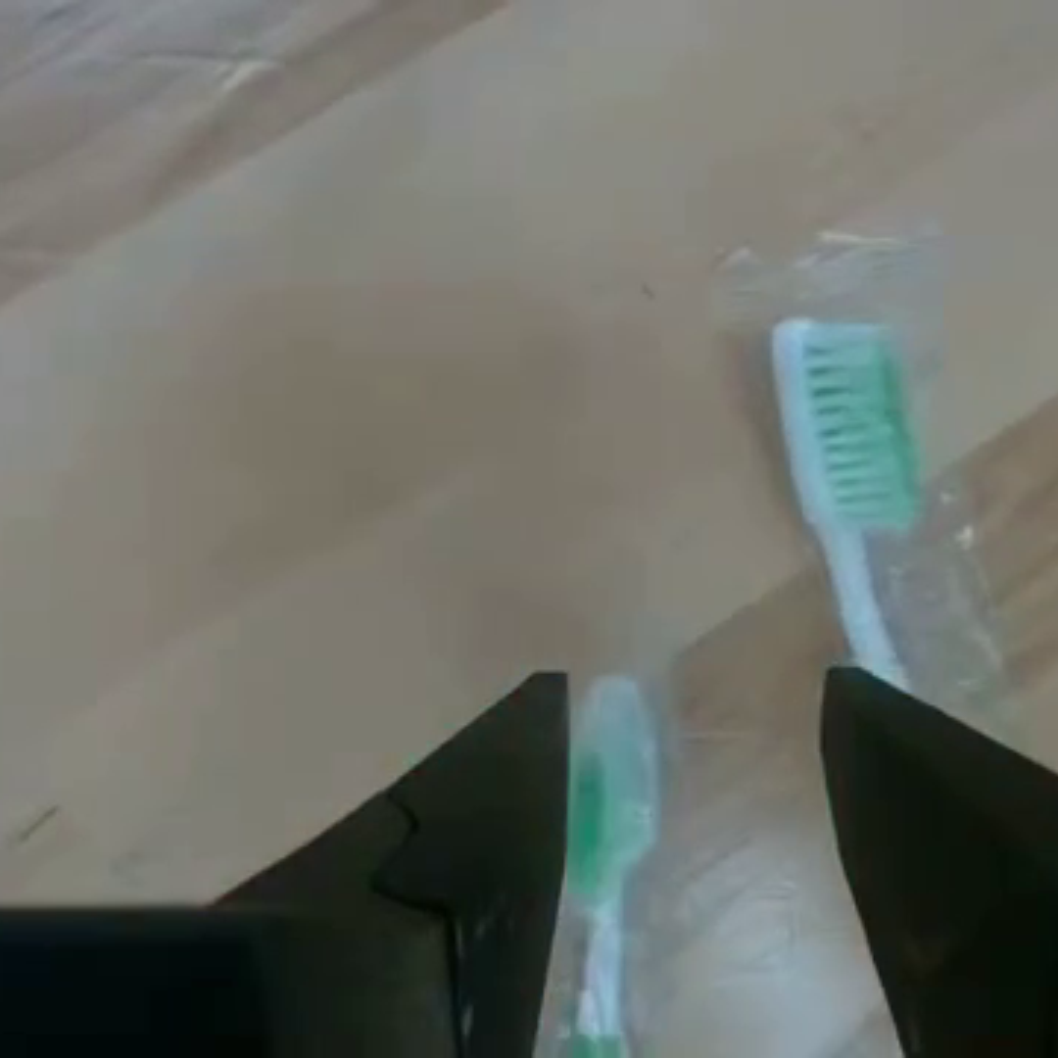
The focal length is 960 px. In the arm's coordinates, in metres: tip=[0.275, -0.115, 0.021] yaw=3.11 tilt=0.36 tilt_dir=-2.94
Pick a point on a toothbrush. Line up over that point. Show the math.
Toothbrush: at (833, 357)
Going straight down, the gripper lands at: (618, 618)
Offset right in the image ≈ 0.032 m
Offset up in the image ≈ 0.036 m
Image right, in the arm's axes = (cos(yaw), sin(yaw)) = (cos(3.11), sin(3.11)) = (-1.000, 0.032)
Image up, in the arm's axes = (-sin(yaw), cos(yaw)) = (-0.032, -1.000)
Move = offset right × image right + offset up × image up = 0.032 × (-1.000, 0.032) + 0.036 × (-0.032, -1.000) = (-0.033, -0.035) m
Target = tip + move = (0.275, -0.115) + (-0.033, -0.035) = (0.242, -0.150) m
Length of the move = √((-0.033)² + (-0.035)²) = 0.048 m
Lined up before the move (within 0.02 m)? 0.048 ≥ 0.02, so no
